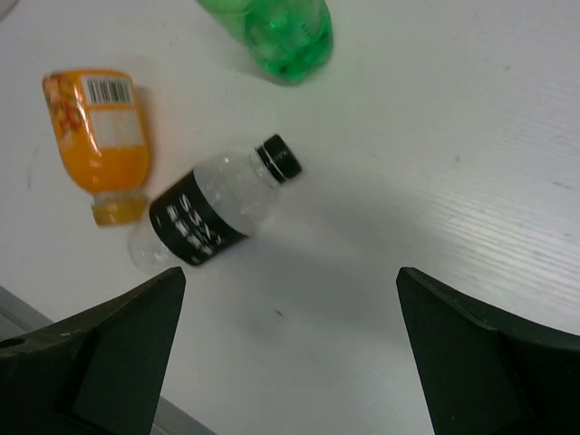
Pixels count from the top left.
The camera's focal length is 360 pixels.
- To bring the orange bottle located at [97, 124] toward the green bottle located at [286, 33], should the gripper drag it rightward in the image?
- Yes.
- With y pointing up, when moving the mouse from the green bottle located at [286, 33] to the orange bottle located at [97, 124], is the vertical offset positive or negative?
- Negative.
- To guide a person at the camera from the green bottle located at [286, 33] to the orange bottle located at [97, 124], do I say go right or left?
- Left.
